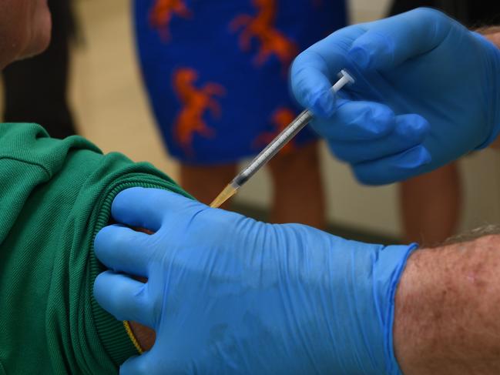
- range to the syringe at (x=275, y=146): 24.4 in.
